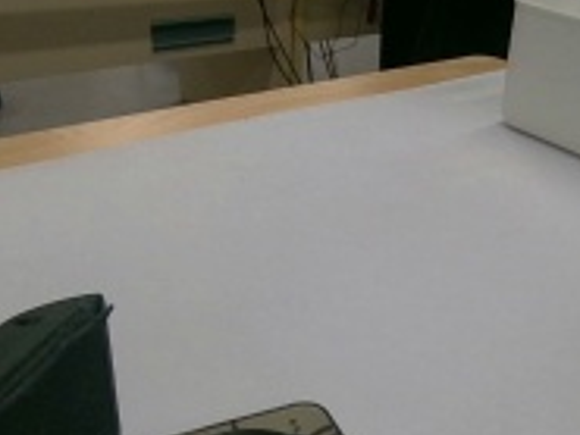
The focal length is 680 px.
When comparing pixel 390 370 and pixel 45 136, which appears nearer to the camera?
pixel 390 370

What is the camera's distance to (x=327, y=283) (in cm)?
33.0

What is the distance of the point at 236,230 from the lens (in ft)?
1.218

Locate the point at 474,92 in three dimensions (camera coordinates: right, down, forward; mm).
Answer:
(165, -111, 601)

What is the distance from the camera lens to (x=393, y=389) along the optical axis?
26.4 centimetres

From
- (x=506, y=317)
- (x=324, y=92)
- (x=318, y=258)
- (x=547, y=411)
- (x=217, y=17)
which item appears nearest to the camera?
(x=547, y=411)

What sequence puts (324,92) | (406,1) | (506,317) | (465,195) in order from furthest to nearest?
1. (406,1)
2. (324,92)
3. (465,195)
4. (506,317)

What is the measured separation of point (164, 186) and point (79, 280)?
104 millimetres

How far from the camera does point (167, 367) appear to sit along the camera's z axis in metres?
0.273

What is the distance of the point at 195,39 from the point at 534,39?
132.9 centimetres

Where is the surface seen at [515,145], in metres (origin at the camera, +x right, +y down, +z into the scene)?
(0.168, -0.053, 0.497)

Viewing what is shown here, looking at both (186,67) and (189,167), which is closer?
(189,167)

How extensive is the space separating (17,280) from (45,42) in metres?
1.304

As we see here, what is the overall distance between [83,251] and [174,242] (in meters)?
0.044

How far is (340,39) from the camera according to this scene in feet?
6.294

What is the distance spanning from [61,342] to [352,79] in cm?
62.6

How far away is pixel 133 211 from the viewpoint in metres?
0.385

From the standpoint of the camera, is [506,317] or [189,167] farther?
[189,167]

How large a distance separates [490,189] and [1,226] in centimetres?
28.3

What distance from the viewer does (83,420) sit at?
80 millimetres

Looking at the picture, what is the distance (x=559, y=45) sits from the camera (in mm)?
459

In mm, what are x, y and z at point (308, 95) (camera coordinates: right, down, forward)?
(19, -110, 636)

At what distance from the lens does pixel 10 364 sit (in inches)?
2.79
